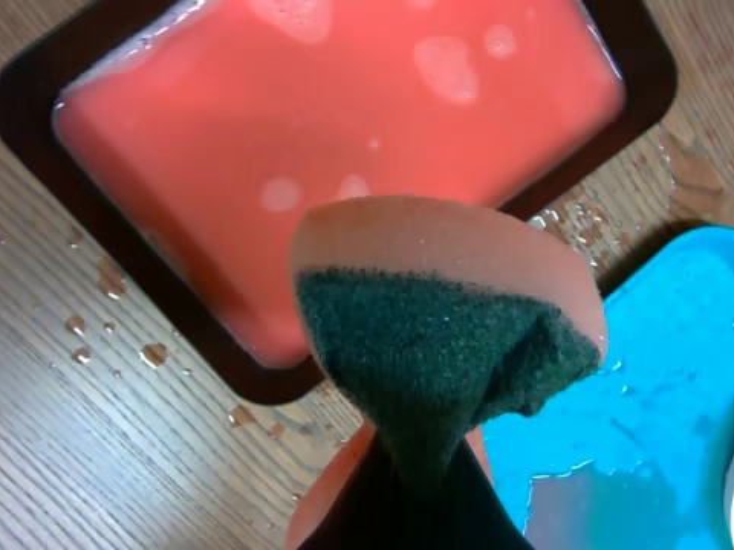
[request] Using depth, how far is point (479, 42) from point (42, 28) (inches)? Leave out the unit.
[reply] 8.3
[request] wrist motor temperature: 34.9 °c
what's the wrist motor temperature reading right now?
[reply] 34.9 °c
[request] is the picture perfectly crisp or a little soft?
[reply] it's a little soft, with fine details looking slightly blurred.
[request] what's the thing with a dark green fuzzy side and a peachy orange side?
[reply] it's a scrubbing sponge, squeezed in the middle by the gripper.
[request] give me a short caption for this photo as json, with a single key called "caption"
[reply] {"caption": "a gripper pinching a two-tone sponge above a wooden surface, near a dark tray of pinkish-red liquid and something bright blue"}
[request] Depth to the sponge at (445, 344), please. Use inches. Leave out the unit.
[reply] 2.7
